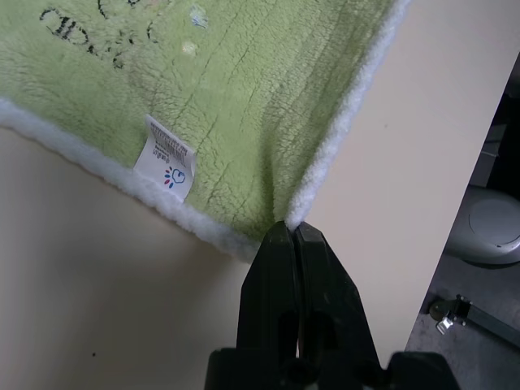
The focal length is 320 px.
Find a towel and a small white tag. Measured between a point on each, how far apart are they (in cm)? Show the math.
Towel: at (253, 85), depth ≈ 14.7 cm
Small white tag: at (166, 162), depth ≈ 13.3 cm
Difference in the image plane ≈ 5.1 cm
Depth difference = 14.7 - 13.3 = 1.4 cm
Straight-line distance = √(difference in the image plane² + depth difference²) = √(5.1² + 1.4²) = 5.3 cm
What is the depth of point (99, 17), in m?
0.145
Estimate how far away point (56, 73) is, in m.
0.129
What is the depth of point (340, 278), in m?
0.085
